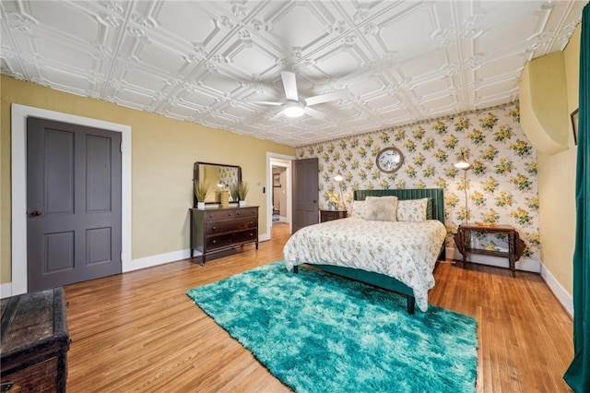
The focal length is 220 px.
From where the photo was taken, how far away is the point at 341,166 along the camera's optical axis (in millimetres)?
5566

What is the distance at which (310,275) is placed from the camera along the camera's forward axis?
10.6 ft

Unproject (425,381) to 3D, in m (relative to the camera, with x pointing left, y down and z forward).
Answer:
(-0.84, 1.19, 1.42)

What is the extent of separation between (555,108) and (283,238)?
5.16 m

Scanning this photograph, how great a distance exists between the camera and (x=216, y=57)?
88.1 inches

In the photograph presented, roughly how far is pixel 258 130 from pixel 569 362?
4.97 m

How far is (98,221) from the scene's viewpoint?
10.5 ft

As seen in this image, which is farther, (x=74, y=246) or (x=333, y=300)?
(x=74, y=246)

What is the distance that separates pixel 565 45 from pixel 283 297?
3.79 m

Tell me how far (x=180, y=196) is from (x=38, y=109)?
206 centimetres

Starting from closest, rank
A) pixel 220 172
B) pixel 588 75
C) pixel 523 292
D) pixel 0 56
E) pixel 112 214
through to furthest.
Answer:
pixel 588 75 < pixel 0 56 < pixel 523 292 < pixel 112 214 < pixel 220 172

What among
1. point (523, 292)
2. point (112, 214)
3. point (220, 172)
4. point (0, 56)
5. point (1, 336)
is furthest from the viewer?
point (220, 172)

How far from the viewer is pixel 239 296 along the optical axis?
2.58m

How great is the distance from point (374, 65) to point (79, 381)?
360 centimetres

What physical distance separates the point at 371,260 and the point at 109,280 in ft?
11.7

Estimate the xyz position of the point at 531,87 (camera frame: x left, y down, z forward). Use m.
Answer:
(-2.53, -1.17, 2.36)

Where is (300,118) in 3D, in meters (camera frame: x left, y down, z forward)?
(-0.11, -1.43, 4.05)

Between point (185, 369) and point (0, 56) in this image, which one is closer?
point (185, 369)

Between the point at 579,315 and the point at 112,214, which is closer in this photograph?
the point at 579,315

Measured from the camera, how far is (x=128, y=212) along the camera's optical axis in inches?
138

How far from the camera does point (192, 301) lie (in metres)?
2.54

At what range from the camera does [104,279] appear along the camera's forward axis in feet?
10.3

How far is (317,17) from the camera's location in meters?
1.74
